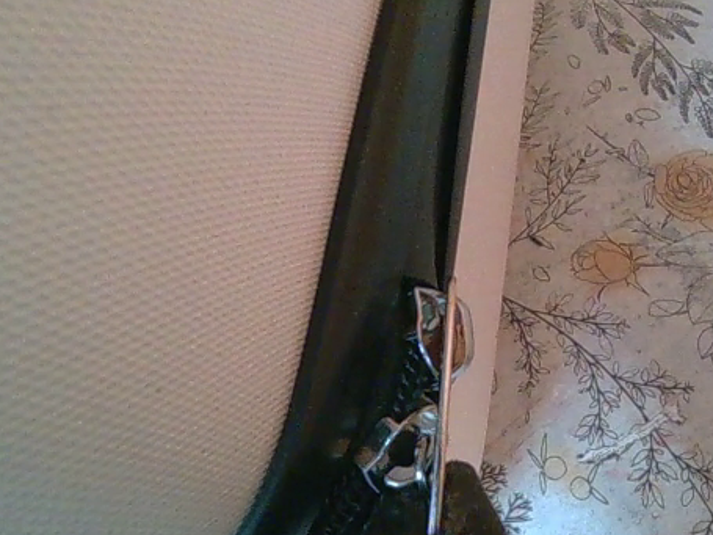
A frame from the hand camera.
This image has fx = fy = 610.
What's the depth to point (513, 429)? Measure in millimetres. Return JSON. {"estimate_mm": 180}
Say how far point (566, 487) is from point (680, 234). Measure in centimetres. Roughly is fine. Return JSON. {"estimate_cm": 9}
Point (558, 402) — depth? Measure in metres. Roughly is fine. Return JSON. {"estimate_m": 0.18}
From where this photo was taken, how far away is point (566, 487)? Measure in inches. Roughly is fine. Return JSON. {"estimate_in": 7}
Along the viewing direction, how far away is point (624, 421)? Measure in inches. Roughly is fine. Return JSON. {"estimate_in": 7}
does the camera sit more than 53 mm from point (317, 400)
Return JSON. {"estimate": true}
